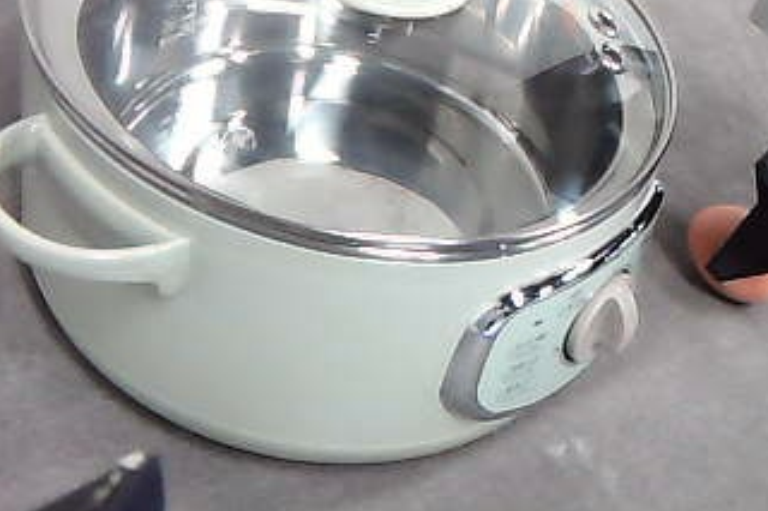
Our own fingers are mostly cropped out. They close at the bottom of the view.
The lateral move that lines the hand up with the lid is 3.4 inches to the left.
The distance between the lens and the brown egg is 22.2 inches.
Along the camera's viewing axis, the lid is 20.1 inches out.
The left/right displacement of the pot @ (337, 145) relative to the tool tip is 3.8 inches to the left.
Horizontally, the brown egg is offset from the gripper to the right.
Only counting the approach direction, the pot is forward of the fingertip plane by 16.1 inches.
